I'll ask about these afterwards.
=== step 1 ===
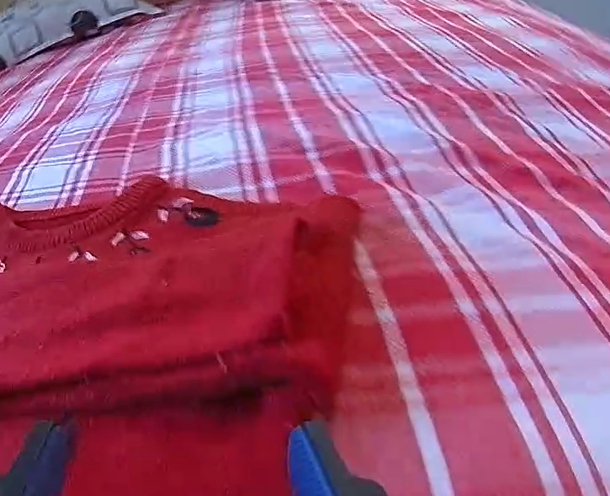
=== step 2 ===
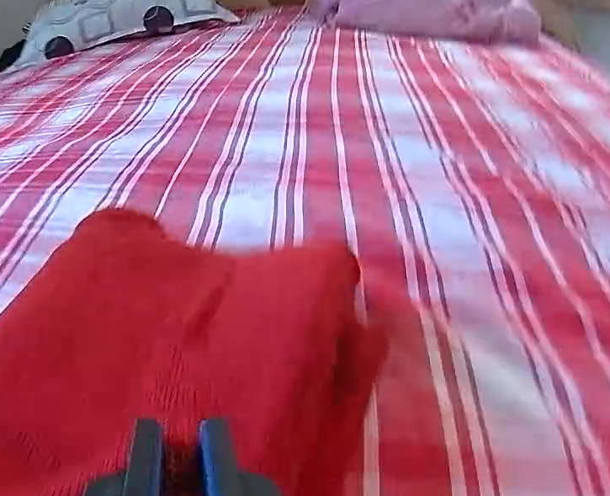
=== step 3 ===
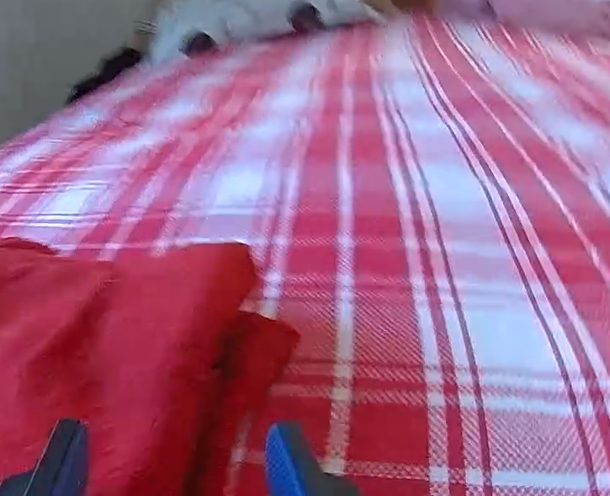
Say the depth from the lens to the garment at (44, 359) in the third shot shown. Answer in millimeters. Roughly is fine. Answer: 172 millimeters.
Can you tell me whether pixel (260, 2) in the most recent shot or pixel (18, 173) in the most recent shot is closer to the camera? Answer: Pixel (18, 173) in the most recent shot.
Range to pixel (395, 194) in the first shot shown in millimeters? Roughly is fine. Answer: 355 millimeters.
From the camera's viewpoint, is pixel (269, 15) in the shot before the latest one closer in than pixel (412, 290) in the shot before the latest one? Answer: No.
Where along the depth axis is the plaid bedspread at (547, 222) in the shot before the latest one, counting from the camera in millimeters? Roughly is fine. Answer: 426 millimeters.
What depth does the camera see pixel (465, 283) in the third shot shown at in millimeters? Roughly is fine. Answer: 278 millimeters.
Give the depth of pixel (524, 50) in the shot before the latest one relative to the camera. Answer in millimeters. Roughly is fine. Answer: 1089 millimeters.
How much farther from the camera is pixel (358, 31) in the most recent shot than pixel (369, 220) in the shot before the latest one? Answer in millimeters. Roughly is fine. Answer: 740 millimeters.
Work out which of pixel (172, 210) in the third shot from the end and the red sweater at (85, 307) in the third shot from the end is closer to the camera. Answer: The red sweater at (85, 307) in the third shot from the end.
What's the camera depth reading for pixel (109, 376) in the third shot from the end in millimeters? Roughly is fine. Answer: 207 millimeters.
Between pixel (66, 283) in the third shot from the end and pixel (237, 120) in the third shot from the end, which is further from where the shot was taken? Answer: Pixel (237, 120) in the third shot from the end.
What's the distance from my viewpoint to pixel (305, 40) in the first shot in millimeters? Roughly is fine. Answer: 776 millimeters.
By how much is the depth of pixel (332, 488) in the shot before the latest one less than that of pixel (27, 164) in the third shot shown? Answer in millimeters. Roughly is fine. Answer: 358 millimeters.
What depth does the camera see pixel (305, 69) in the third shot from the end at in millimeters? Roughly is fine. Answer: 643 millimeters.
